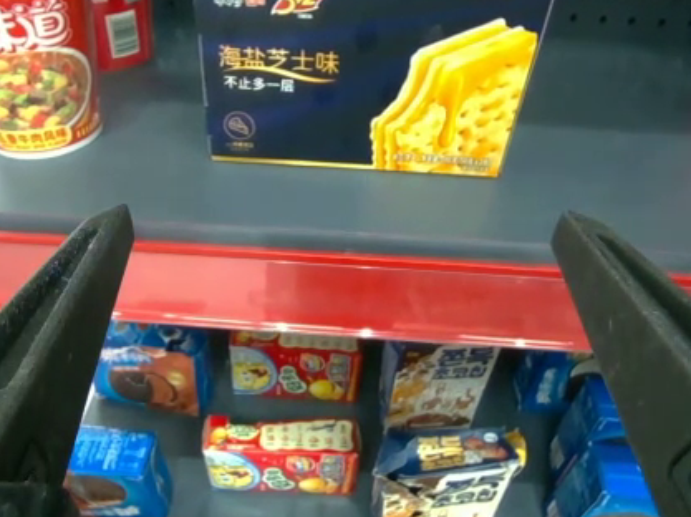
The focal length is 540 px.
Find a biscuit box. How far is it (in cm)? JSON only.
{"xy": [368, 45], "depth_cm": 24.2}
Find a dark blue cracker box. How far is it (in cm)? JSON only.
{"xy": [118, 481], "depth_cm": 47.8}
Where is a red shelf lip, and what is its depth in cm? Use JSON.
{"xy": [378, 297], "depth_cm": 23.9}
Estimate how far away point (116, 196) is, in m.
0.261
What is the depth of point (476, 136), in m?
0.262
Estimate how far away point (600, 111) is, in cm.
34.0
